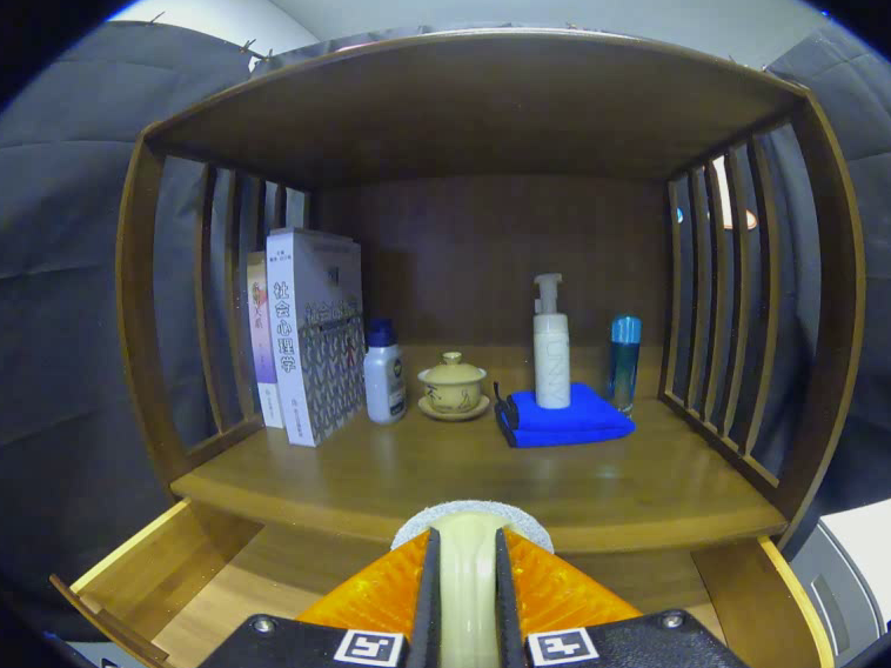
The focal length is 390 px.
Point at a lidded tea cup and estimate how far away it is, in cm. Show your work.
Location: (454, 386)
Endpoints: (421, 386), (483, 386)
Span in pixels = 483 − 421 = 62 px
True span ≈ 7.2 cm
Depth = focal length × true span ÷ span in pixels = 390 × 7.2 ÷ 62 = 45.3 cm
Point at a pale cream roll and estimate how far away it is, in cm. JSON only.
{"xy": [469, 603], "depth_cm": 9.7}
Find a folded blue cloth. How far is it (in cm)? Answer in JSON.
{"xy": [567, 418], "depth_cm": 39.8}
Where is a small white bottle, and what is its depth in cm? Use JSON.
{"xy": [383, 374], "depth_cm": 42.5}
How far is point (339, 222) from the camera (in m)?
0.518
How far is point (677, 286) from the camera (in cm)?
45.3
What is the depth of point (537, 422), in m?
0.390
